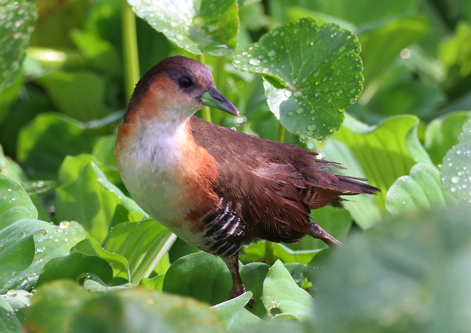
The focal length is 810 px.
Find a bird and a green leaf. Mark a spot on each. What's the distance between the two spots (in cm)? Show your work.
Bird: at (219, 170), depth ≈ 41.6 cm
Green leaf: at (306, 74), depth ≈ 44.3 cm
Difference in the image plane ≈ 7.1 cm
Depth difference = 44.3 − 41.6 = 2.7 cm
Straight-line distance = √(difference in the image plane² + depth difference²) = √(7.1² + 2.7²) = 7.6 cm
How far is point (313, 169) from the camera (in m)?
0.451
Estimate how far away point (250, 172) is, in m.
0.424
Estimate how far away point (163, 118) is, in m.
0.411
